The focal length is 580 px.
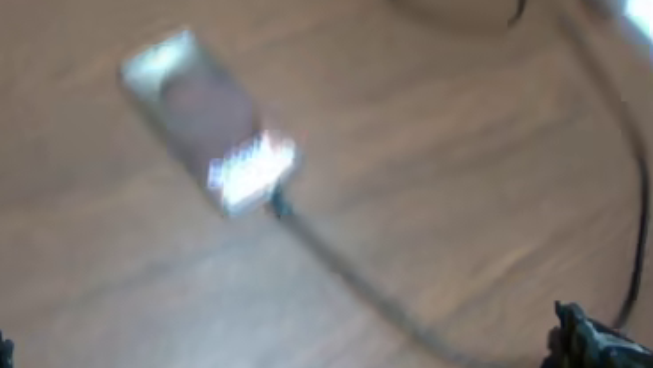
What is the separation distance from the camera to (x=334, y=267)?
0.45 m

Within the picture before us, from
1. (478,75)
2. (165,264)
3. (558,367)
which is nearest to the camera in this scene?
(558,367)

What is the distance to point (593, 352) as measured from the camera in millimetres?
88

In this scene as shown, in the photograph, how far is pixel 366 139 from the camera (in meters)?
0.50

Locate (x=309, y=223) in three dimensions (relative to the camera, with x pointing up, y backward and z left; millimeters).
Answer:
(-30, -457, 14)

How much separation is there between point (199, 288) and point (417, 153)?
0.715 ft

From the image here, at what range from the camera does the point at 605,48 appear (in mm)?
614

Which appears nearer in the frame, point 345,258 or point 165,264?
point 165,264

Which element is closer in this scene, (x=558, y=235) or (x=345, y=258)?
(x=345, y=258)

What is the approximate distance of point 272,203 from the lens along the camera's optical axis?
45.5 cm

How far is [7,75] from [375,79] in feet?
1.05

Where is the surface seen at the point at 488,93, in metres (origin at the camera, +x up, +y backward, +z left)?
(0.087, -0.554, -0.153)

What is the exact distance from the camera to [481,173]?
0.51 metres

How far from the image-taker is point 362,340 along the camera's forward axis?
426mm

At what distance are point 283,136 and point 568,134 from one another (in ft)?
0.88

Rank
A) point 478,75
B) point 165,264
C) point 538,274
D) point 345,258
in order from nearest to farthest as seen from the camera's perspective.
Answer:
point 165,264
point 345,258
point 538,274
point 478,75

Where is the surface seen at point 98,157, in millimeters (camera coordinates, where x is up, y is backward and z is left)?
(21, -444, 180)

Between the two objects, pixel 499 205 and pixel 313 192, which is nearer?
pixel 313 192

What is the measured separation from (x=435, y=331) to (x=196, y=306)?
17.6 cm

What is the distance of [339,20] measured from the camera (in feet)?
1.83

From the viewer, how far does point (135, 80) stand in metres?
0.47

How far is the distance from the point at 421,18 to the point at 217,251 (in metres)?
0.32

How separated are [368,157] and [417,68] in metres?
0.12
